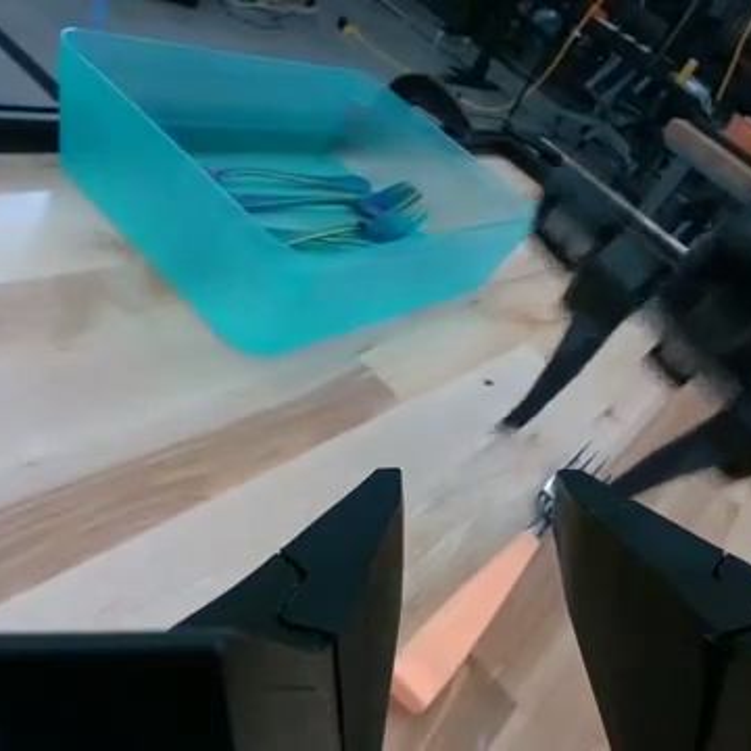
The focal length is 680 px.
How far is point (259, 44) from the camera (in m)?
2.997
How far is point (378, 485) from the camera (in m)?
0.099
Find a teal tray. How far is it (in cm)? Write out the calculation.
Pixel: (176, 111)
Opposite edges: (70, 176), (518, 244)
Size in pixels = √((518 - 70)² + (244 - 176)²) = 453 px
Real size ≈ 26.3 cm
Depth = focal length × real size / size in pixels = 680 × 26.3 / 453 = 39.5 cm
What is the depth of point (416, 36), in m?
4.286
